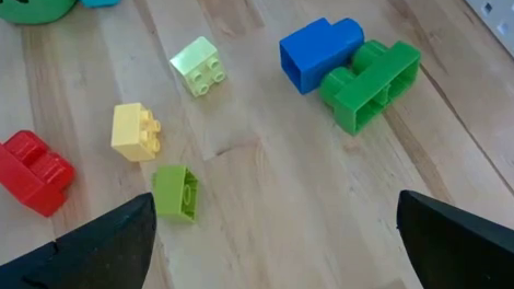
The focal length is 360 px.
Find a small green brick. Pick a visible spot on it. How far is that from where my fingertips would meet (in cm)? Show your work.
Where the fingertips would meet: pixel (287, 213), depth ≈ 10.9 cm
Small green brick: pixel (196, 62), depth ≈ 25.7 cm
Forward = object depth - fingertip depth = 25.7 - 10.9 = 14.8 cm
Right of the fingertips ≈ -5.1 cm
Down from the fingertips ≈ -8.3 cm
Distance = √(forward² + right² + down²) = √(14.8² + (-5.1)² + (-8.3)²) = 17.7 cm
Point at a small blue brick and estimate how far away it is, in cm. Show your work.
Location: (317, 48)
Edges: (287, 73), (355, 21)
Size in the image = √((355 - 287)² + (73 - 21)²) = 86 px
True size ≈ 6.0 cm
Depth = focal length × true size / size in the image = 360 × 6.0 / 86 = 25.1 cm
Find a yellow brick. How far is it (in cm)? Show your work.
Location: (136, 125)
Edges: (134, 161), (137, 103)
Size in the image = √((137 - 134)² + (161 - 103)²) = 58 px
True size ≈ 4.2 cm
Depth = focal length × true size / size in the image = 360 × 4.2 / 58 = 26.1 cm
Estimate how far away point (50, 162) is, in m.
0.252
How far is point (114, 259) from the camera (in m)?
0.079
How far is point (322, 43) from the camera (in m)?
0.249
